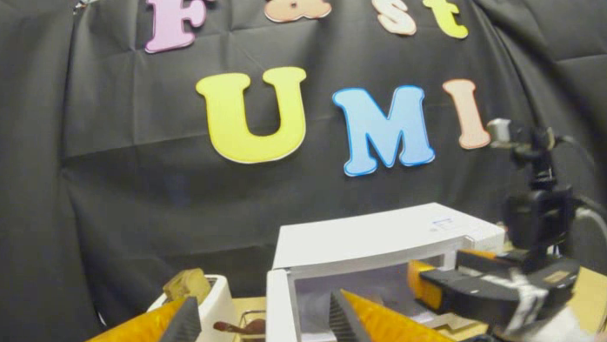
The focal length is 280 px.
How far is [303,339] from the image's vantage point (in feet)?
1.612

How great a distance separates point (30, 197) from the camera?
1.538 feet

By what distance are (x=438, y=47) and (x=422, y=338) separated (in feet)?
4.034

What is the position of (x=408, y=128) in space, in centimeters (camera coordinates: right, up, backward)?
(36.9, 16.6, -91.3)

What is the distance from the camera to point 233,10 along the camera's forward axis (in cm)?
87.3

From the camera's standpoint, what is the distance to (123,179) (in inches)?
27.56

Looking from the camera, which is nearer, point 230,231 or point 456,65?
point 230,231

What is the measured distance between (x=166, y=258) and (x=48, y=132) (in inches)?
22.75

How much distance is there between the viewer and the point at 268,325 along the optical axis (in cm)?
27.0

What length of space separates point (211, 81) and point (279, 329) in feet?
2.633

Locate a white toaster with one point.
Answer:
(212, 317)

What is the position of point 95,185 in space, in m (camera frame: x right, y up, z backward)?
(-0.623, -0.050, -0.666)

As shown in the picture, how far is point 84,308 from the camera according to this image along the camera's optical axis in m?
0.559

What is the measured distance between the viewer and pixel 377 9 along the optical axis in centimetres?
95.1

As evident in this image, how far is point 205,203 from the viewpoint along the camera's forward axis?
0.768m

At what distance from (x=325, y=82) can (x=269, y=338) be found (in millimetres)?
851

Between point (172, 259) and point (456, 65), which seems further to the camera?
point (456, 65)

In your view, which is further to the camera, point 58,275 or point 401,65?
point 401,65
